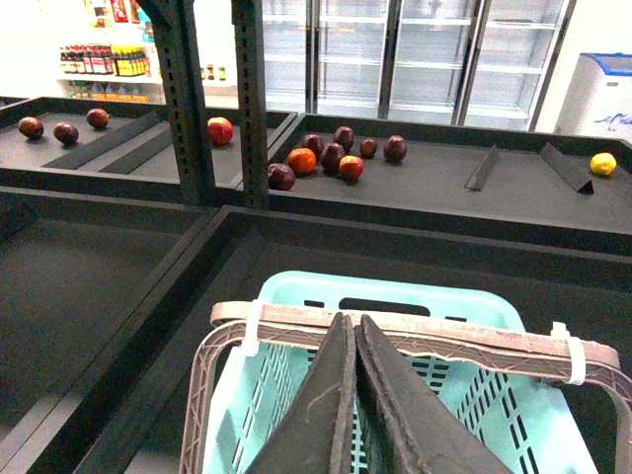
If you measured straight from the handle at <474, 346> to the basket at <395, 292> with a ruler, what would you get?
0.219m
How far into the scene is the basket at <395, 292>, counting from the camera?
0.462m
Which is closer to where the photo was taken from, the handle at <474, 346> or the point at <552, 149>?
The handle at <474, 346>
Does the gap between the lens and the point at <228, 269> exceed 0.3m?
Yes
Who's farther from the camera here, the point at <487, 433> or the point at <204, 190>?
The point at <204, 190>
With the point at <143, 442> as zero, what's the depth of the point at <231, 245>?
0.375m
